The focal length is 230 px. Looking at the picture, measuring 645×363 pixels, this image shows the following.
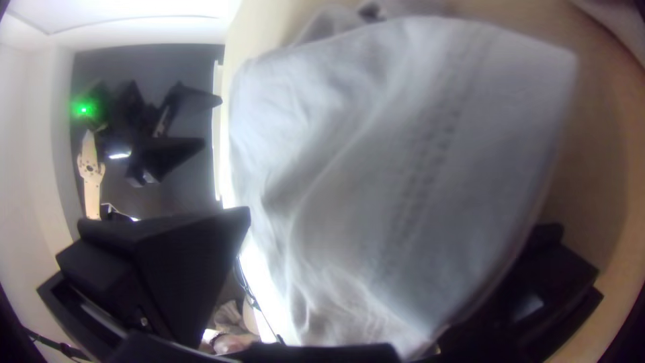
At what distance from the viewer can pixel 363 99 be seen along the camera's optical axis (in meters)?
0.107

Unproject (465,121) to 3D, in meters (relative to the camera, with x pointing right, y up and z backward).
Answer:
(0.052, 0.012, -0.072)

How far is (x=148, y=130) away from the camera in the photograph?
0.237 metres

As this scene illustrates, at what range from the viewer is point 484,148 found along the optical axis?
66 mm

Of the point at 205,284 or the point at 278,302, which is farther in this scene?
the point at 278,302

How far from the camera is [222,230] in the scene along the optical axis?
80mm

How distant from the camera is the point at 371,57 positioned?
0.357ft

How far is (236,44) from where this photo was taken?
1.401 feet

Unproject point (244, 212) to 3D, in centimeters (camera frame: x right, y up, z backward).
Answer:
(-4.1, -3.1, -11.4)

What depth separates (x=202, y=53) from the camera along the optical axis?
1.449m

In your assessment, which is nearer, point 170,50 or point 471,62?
point 471,62

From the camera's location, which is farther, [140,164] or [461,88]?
[140,164]

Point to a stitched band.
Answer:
(433, 154)

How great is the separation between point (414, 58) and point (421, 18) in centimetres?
1.9

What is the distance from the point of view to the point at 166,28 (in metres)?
1.003

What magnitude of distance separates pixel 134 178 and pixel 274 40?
22.9cm

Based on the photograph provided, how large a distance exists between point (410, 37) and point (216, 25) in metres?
1.405

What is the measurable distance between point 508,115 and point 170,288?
117 mm
